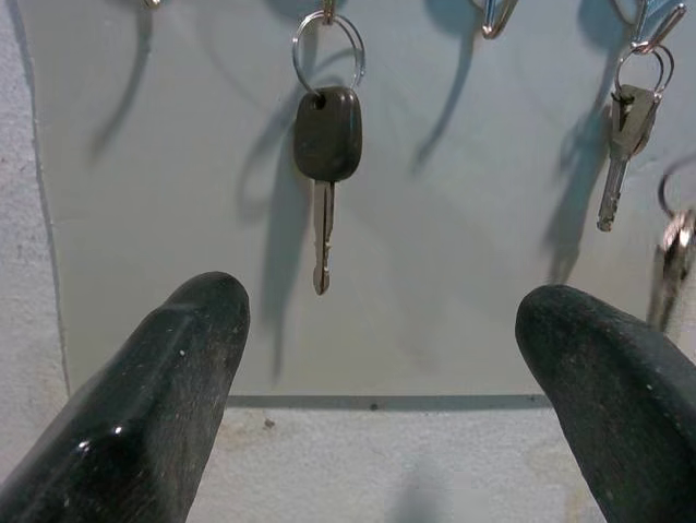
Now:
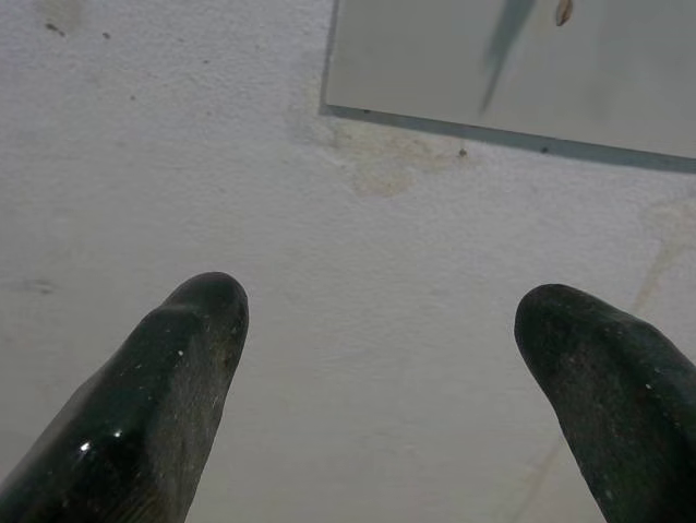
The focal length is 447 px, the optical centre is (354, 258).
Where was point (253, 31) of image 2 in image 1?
out of view
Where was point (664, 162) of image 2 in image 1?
[529, 399]
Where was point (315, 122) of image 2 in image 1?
hidden
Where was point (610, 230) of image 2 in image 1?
[493, 482]
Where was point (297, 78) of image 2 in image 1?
[30, 370]
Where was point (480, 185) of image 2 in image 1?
[305, 455]
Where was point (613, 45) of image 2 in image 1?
[412, 291]
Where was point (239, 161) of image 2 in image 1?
out of view
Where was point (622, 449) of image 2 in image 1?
on the gripper
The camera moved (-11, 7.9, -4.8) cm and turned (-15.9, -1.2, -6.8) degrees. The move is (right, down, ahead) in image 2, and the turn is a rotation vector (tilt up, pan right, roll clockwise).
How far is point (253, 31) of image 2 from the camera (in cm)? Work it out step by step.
Match in image 1: out of view, so can't triangulate
Depth by eye ≈ 24.1 cm
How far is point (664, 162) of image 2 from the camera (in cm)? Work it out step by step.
Match in image 1: (529, 399)
Lens distortion: small
Corrected for the turn = (529, 399) rotated by (15.9, 1.2, 6.8) degrees = (520, 290)
Parallax in x = 520 - 664 = -144 px
Pixels from centre = 520 - 354 = 166 px
Depth = (focal length · move right - pixels from centre · move ahead) / parallax = (447 · (-11) - 166 · (-4.8)) / (-144) = (-4917 - (-796.8)) / (-144) = -4120.2 / (-144) = 28.6 cm
